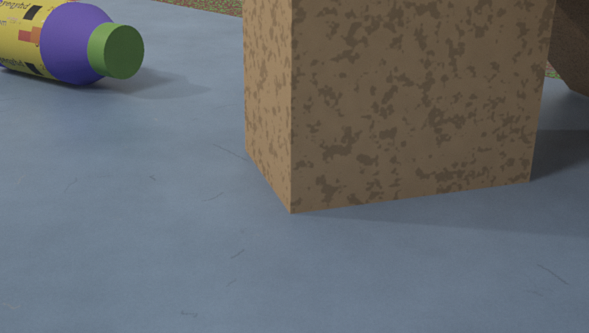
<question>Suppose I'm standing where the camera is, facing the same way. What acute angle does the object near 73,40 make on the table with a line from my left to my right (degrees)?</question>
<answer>34 degrees.</answer>
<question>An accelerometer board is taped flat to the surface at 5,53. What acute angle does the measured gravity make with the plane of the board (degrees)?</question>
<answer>16 degrees.</answer>
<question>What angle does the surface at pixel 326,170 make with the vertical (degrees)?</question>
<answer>0 degrees.</answer>
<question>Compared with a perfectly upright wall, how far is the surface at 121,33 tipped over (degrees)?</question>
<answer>0 degrees.</answer>
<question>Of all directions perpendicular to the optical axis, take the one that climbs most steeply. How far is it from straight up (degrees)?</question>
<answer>22 degrees.</answer>
